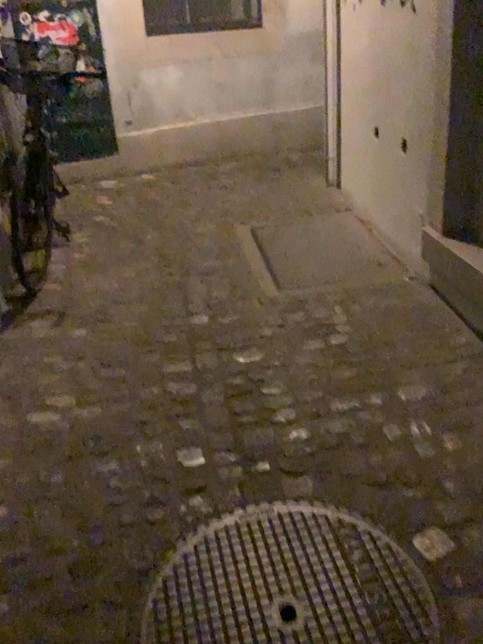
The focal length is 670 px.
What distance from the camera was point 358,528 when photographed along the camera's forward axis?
1730 millimetres

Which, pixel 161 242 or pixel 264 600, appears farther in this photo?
pixel 161 242

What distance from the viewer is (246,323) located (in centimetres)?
280

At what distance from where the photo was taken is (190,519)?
1.82 m

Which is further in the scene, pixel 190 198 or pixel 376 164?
pixel 190 198

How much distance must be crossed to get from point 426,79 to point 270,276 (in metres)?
1.10

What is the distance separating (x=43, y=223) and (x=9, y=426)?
128 centimetres

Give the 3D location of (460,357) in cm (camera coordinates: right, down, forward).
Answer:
(80, 13, 240)

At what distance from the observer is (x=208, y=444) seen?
2106mm

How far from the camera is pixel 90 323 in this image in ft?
9.40

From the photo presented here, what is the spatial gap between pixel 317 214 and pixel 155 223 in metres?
0.97

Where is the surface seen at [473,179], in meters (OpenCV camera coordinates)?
(0.92, -0.56, 2.63)

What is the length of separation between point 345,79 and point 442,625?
3275mm

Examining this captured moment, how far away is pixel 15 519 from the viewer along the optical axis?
71.9 inches

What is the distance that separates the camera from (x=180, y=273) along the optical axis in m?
3.33

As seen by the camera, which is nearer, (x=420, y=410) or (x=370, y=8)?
(x=420, y=410)

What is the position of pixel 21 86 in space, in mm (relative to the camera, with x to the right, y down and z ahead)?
(-1228, -1318, 3808)

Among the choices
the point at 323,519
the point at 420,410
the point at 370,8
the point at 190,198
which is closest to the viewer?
the point at 323,519

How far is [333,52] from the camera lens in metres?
4.19

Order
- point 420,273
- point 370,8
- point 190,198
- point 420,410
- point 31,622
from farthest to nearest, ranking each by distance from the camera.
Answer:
1. point 190,198
2. point 370,8
3. point 420,273
4. point 420,410
5. point 31,622

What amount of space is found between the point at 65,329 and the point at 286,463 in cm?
126

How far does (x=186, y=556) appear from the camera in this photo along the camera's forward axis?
170cm

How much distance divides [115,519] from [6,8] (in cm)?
362
